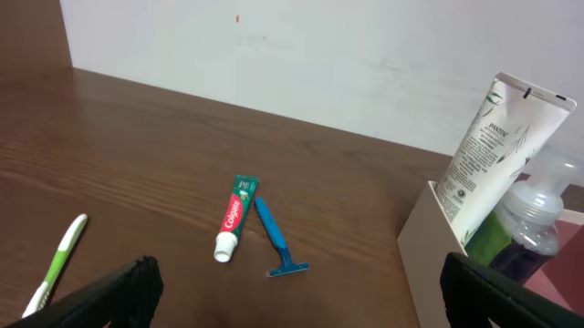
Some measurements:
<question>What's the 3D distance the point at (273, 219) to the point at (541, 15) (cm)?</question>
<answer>Around 53.4 cm</answer>
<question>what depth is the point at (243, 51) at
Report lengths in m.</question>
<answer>Around 0.568 m</answer>
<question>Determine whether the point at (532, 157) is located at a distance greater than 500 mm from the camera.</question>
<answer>No</answer>
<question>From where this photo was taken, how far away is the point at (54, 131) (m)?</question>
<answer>Around 0.424 m</answer>
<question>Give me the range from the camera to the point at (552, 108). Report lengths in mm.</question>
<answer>Around 215 mm</answer>
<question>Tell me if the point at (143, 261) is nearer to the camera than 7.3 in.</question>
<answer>Yes</answer>
